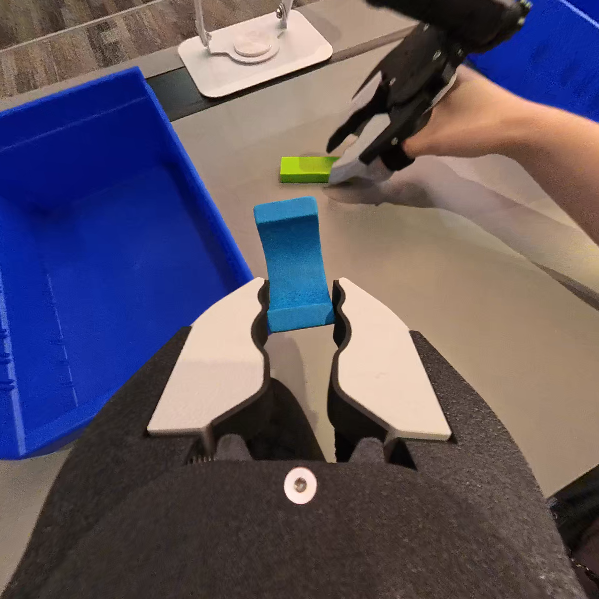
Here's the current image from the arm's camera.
Prompt: the camera and the point at (x=15, y=174) more than 500 mm apart? True or false?
Response: false

Prompt: What's the distance from my viewpoint to the green block at (x=305, y=169) (millimetres)?
Response: 328 mm

Prompt: Work out how far the big blue bin at (x=98, y=220) is from the camera's viewpoint. [millimetres]
Response: 331 mm

Prompt: How far away does the point at (x=404, y=405) sit from the point where this was shot (millimetres)?
Response: 68 mm

Prompt: What distance separates the point at (x=544, y=30) from the camera (millimetres)?
Response: 301 mm

Prompt: Depth of the point at (x=259, y=144) from the viewer (millimetres)?
Response: 366 mm

Prompt: Depth check: is the point at (x=230, y=270) in front of the point at (x=505, y=52) from the camera's point of view? True or false?
Response: true

Prompt: Please determine how far apart the green block at (x=305, y=169) and the point at (x=230, y=270) are. [millimetres]
Response: 155 mm

